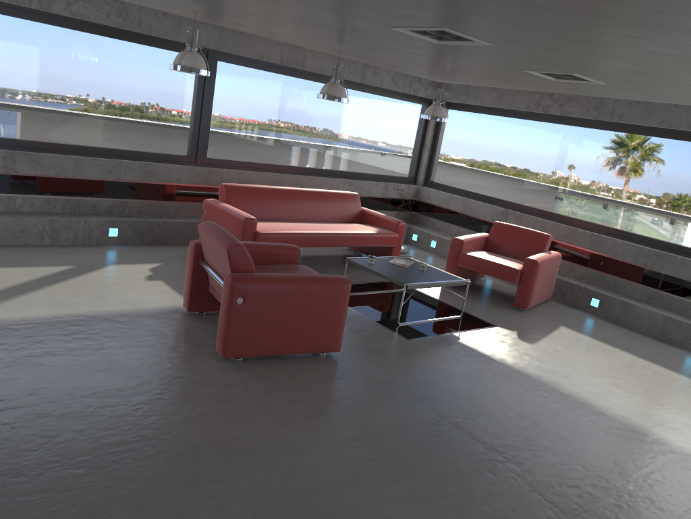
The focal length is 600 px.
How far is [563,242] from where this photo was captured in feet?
28.0

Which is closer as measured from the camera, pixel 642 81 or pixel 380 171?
pixel 642 81

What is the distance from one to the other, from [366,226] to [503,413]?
4.31 meters

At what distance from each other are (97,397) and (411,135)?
7776 millimetres

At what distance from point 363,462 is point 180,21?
5.87 m

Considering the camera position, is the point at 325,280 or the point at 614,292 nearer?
the point at 325,280

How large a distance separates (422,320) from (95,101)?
4542 millimetres

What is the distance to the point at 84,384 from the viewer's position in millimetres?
3837

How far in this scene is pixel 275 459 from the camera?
339 cm

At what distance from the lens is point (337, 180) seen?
9.43 metres

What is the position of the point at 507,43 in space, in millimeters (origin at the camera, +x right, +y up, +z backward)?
(1193, 1584, -4398)

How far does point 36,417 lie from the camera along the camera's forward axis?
3.39 metres

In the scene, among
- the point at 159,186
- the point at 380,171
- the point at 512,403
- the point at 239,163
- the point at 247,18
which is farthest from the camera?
the point at 380,171

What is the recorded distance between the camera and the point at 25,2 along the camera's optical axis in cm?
617

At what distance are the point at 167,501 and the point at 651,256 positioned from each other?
22.3 ft

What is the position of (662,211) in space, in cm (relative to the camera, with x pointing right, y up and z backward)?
(407, 62, -768)

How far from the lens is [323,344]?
486cm

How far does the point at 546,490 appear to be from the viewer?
3.55 metres

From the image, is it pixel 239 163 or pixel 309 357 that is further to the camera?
pixel 239 163

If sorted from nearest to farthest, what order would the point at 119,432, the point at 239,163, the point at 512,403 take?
the point at 119,432 → the point at 512,403 → the point at 239,163

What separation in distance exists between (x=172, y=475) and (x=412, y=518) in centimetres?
126

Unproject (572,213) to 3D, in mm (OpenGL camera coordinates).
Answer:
(3270, 666, -8618)

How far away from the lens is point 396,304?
6.73 metres
